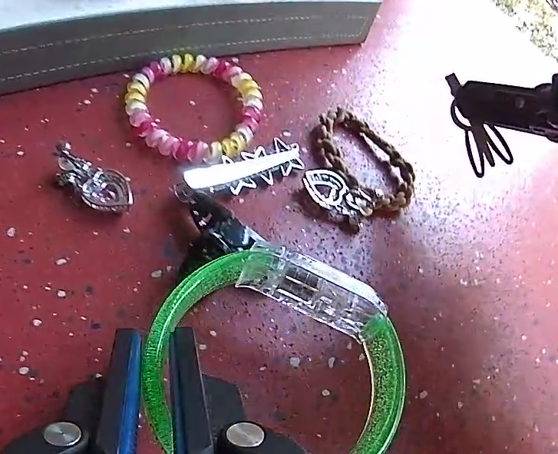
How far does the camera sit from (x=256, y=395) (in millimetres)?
149

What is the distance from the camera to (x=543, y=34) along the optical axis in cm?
377.9

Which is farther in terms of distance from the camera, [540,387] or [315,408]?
[540,387]

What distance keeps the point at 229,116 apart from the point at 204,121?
14 mm

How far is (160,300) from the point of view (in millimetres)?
155

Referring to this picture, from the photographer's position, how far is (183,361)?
0.335 ft

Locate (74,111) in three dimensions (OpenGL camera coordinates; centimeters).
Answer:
(-8.9, 5.2, -19.0)

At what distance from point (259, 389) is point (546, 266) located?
0.631 ft

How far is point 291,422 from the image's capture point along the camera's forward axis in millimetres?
148

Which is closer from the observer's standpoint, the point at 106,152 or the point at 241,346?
the point at 241,346

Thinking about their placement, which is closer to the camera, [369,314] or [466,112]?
[369,314]

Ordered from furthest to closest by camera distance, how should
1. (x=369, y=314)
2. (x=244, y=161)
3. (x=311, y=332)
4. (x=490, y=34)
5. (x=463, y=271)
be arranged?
(x=490, y=34) → (x=463, y=271) → (x=244, y=161) → (x=311, y=332) → (x=369, y=314)

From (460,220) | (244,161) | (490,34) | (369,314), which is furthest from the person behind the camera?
(490,34)

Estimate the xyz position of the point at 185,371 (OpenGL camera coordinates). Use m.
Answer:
(-0.019, -0.032, -0.099)

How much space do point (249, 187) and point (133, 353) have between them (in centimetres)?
10.6

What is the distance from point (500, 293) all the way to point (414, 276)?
5.6 cm

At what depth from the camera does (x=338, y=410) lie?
156mm

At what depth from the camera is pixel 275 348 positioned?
161 mm

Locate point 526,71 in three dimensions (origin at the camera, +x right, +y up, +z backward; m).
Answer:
(0.259, 0.148, -0.415)

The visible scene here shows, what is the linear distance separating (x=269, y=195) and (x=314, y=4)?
12.5cm

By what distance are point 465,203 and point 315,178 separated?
9.7 cm

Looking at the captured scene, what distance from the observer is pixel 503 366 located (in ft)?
0.637

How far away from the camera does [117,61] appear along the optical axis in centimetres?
20.5
